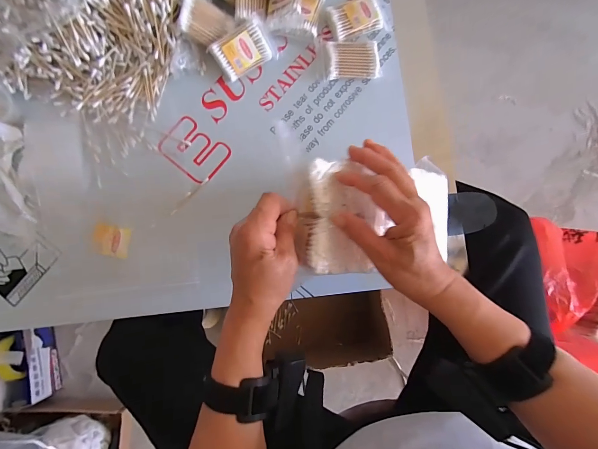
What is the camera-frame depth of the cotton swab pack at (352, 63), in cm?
48.3
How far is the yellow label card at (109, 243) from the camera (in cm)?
44.8
